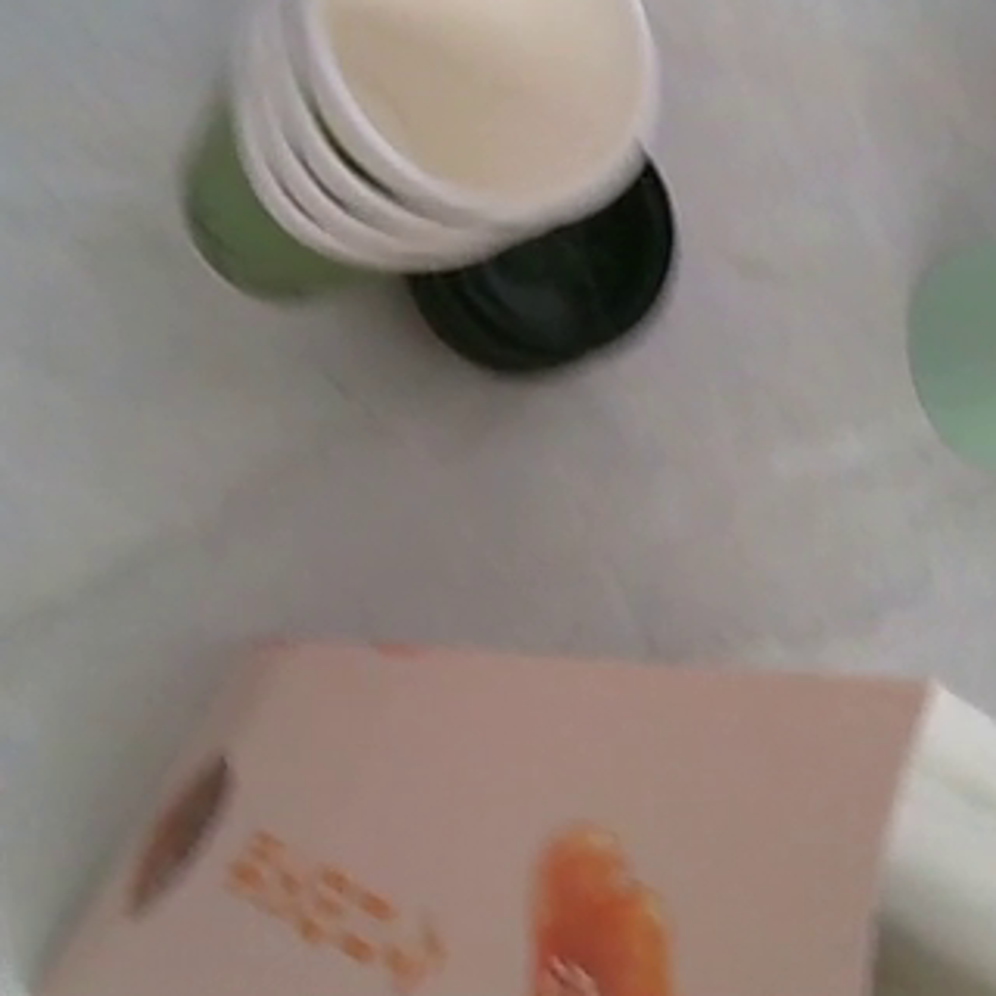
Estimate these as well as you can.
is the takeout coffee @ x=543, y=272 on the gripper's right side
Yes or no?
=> no
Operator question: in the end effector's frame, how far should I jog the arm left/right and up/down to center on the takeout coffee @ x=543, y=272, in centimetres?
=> left: 1.0cm; down: 8.8cm
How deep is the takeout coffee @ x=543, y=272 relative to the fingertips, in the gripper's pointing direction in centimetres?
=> 32.0cm
